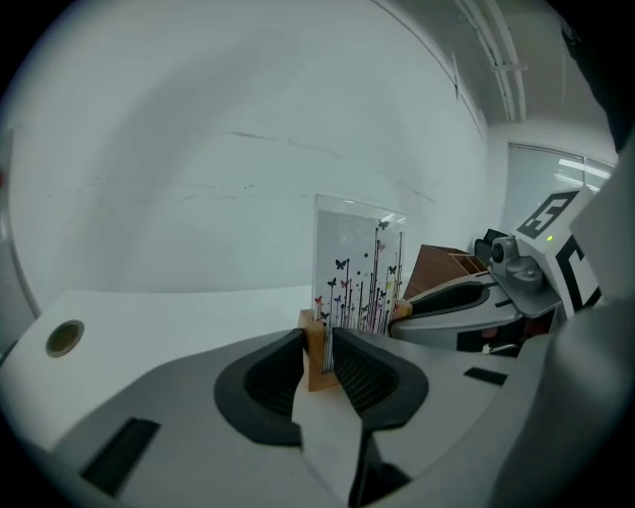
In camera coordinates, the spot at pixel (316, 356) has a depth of 4.0 in.
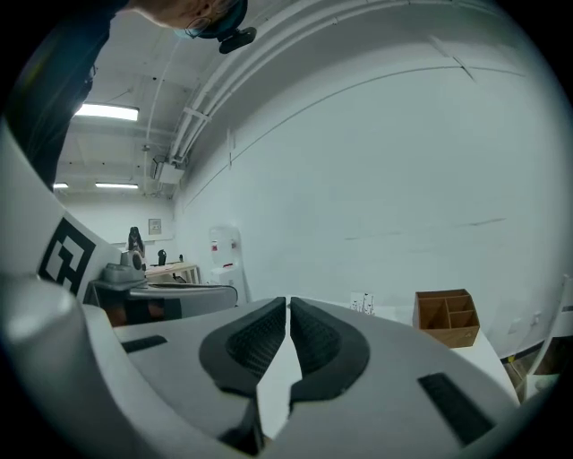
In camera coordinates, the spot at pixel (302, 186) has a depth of 38.0 in.
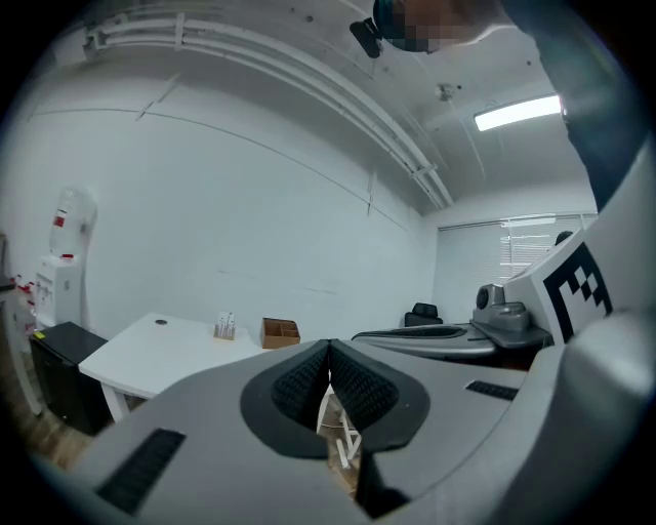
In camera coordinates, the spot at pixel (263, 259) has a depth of 44.3 in.
